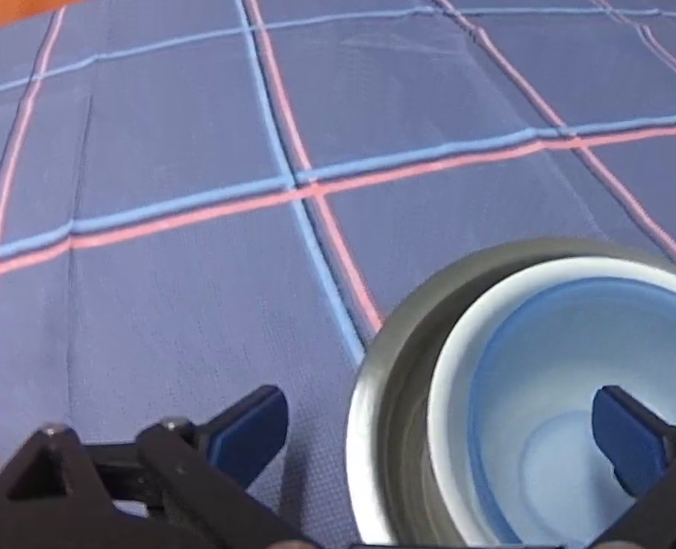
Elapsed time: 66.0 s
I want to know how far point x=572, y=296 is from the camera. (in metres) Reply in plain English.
I'd say 0.147 m.

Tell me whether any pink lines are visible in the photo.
Yes, there are pink lines in the photo.

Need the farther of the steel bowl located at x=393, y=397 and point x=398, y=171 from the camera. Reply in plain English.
That would be point x=398, y=171.

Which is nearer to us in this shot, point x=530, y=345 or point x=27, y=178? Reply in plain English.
Point x=530, y=345 is closer.

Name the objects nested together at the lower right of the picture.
Bowls

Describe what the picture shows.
A gripper with two dark blue-padded fingers is positioned around nested metal, white and blue bowls on a bluish-purple cloth with blue and pink stripes.

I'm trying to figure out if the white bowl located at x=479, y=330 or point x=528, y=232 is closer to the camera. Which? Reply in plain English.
Looks like the white bowl located at x=479, y=330.

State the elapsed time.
The elapsed time is 66.0 s.

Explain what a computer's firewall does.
A firewall monitors network traffic and blocks connections that its rules don't allow.

